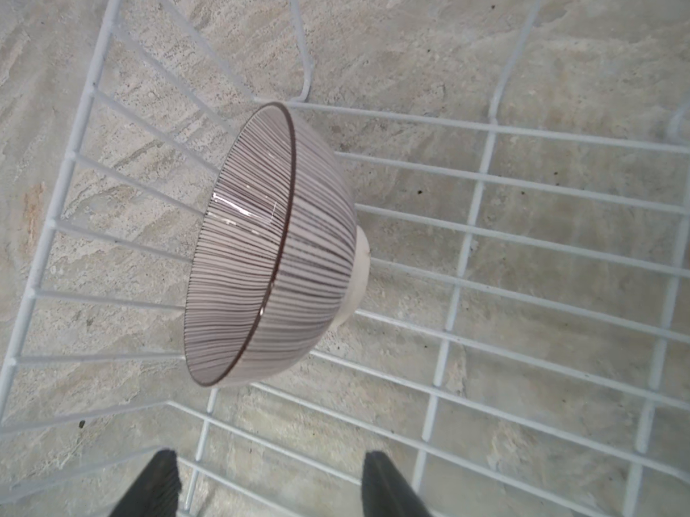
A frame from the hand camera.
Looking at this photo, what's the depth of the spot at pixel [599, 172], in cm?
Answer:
I'd say 22.7 centimeters.
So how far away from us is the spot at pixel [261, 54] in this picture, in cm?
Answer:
Roughly 25.5 centimeters.
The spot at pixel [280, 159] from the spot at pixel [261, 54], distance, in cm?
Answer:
~13.6 centimeters
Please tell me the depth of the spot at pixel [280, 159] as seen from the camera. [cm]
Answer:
Around 16.0 centimeters.
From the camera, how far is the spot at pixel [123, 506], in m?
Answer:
About 0.067 meters from the camera.
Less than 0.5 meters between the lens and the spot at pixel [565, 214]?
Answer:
Yes.
